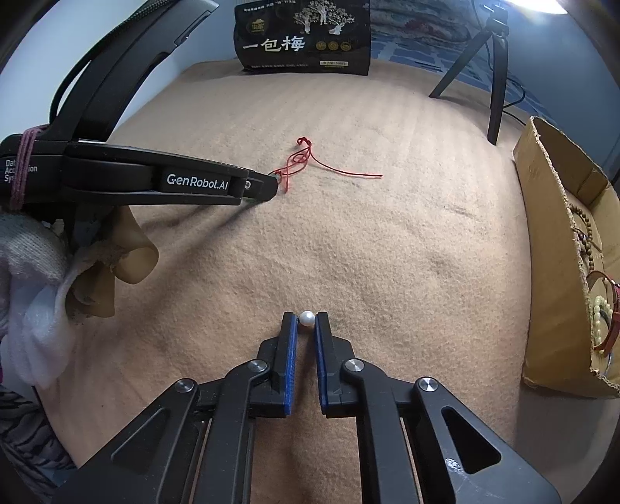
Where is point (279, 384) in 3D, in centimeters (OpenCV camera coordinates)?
(-0.9, 4.3, 7.3)

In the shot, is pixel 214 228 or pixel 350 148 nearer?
pixel 214 228

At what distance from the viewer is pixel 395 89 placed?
0.868 ft

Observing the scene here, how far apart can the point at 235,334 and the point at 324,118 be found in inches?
8.91

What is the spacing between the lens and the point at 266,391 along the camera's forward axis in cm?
7.0

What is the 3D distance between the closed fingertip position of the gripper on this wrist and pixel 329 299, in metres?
0.019

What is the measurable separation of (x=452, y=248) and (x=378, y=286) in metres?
0.061

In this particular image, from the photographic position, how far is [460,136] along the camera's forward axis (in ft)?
0.665

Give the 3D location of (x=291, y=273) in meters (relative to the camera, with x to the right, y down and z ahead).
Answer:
(-0.008, 0.009, 0.143)

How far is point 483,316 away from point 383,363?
72 millimetres

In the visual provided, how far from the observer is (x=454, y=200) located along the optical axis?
0.158 m

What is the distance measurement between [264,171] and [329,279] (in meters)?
0.113

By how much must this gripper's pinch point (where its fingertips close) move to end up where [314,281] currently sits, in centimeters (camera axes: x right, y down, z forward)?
(0.4, -2.3, 1.0)

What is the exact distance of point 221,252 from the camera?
0.512 feet

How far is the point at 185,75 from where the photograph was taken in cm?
40.9

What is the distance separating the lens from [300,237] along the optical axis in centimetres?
15.5

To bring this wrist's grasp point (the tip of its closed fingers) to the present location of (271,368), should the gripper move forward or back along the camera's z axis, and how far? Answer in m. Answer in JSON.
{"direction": "back", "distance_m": 0.049}

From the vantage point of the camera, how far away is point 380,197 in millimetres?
165

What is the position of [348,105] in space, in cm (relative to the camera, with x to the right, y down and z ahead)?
(5.2, -18.2, 24.0)

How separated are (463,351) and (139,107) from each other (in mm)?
665

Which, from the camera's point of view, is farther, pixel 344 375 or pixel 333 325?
pixel 333 325

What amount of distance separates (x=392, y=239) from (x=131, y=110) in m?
0.581

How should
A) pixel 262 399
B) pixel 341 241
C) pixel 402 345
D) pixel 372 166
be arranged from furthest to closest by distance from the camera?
1. pixel 372 166
2. pixel 341 241
3. pixel 402 345
4. pixel 262 399

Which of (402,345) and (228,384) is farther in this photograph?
(402,345)

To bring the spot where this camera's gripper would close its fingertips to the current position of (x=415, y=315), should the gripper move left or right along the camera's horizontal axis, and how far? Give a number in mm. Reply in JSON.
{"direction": "right", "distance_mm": 61}

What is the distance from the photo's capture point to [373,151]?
0.630 feet

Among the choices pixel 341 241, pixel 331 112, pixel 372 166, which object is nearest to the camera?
pixel 341 241
